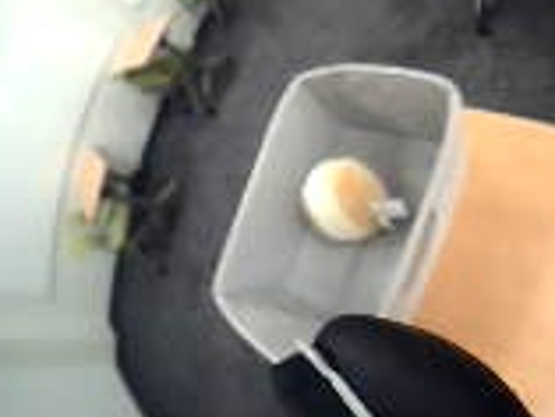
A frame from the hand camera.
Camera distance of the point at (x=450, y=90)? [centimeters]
22.3 centimeters.

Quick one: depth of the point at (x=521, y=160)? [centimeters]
28.9 centimeters.

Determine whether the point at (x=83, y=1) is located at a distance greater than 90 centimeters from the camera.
Yep.

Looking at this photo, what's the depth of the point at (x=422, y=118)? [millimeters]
303 millimeters.

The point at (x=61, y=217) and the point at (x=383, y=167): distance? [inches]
116.7 inches.

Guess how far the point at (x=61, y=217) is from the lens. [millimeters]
2293 millimeters.

